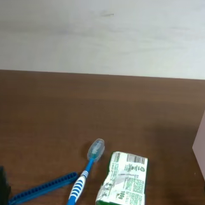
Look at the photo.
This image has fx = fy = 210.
**whats the distance to the toothbrush at (77, 190) from the gripper fingers**
7.6 in

